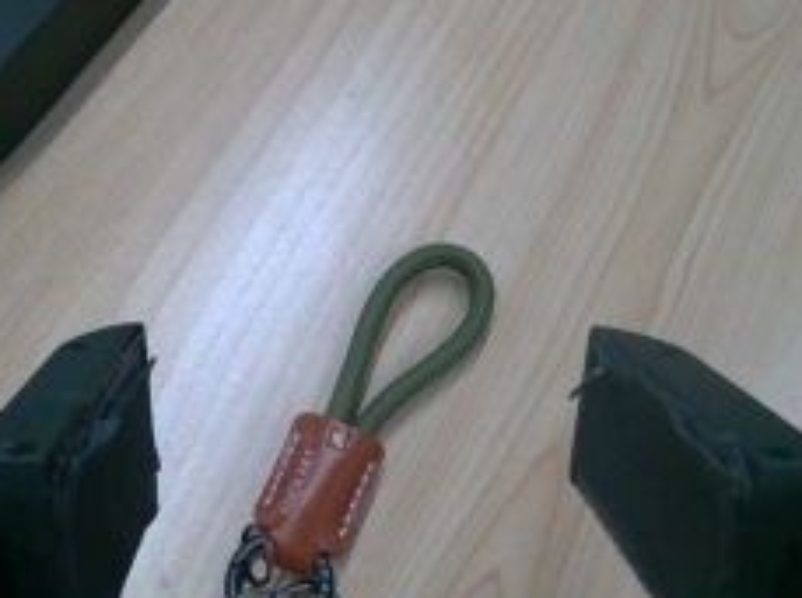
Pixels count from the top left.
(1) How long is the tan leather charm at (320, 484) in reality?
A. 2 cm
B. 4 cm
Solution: B
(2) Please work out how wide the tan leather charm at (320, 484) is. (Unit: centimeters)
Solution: 3 cm
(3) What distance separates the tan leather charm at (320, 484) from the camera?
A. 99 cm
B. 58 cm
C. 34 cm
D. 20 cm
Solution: D
